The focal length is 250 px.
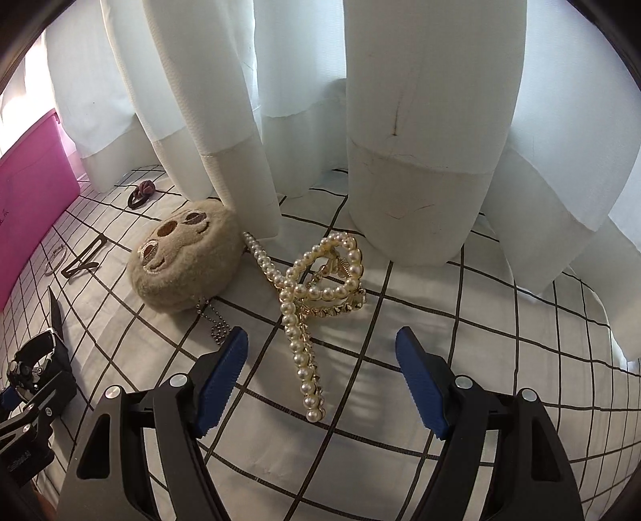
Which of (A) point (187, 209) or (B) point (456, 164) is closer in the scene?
(B) point (456, 164)

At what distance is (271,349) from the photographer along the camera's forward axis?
0.398 feet

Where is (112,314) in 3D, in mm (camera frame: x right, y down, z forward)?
(-154, 31, 131)

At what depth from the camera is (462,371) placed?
10.8 cm

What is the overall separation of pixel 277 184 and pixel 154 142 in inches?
4.58

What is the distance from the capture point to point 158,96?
118mm

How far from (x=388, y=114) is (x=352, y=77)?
0.027 metres

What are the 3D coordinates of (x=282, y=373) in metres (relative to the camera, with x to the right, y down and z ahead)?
(-0.019, 0.050, 0.114)

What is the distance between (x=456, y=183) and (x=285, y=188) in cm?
12.9

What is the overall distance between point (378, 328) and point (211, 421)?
92mm

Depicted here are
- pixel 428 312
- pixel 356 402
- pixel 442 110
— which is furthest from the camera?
pixel 428 312

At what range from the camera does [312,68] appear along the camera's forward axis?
0.125 metres

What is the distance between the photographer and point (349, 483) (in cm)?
8.0

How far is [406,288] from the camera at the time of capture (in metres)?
0.140

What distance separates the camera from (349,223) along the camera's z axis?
0.564ft

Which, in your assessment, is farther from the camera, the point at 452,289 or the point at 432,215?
the point at 452,289

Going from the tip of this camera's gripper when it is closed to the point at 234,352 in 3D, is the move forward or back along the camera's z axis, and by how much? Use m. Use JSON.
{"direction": "back", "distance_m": 0.032}

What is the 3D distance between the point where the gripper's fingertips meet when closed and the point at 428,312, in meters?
0.061

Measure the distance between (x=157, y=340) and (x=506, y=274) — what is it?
0.780 feet

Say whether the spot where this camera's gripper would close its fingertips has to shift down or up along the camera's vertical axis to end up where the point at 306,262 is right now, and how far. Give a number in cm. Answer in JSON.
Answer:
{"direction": "up", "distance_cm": 4.1}

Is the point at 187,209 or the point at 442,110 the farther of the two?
the point at 187,209

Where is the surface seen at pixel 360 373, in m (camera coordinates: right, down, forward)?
(0.019, 0.049, 0.113)

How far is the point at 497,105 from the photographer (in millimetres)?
66

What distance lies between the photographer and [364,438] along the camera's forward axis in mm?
93

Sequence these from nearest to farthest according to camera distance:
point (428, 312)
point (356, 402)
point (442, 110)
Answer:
point (442, 110) < point (356, 402) < point (428, 312)

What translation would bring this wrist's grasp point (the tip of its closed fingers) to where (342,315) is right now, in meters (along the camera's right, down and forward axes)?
(0.010, -0.014, 0.003)

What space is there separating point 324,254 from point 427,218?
57 mm
